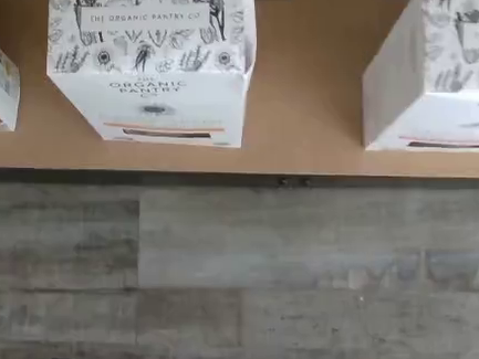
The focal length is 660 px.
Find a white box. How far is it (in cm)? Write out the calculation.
Location: (152, 55)
Edges: (48, 58), (253, 61)
Size in the image = √((253 − 48)² + (61 − 58)²) = 205 px
Physical size ≈ 12.2 cm
Depth = focal length × physical size / size in the image = 660 × 12.2 / 205 = 39.3 cm
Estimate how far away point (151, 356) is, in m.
0.620
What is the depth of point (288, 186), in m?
0.623
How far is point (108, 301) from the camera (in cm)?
63.1
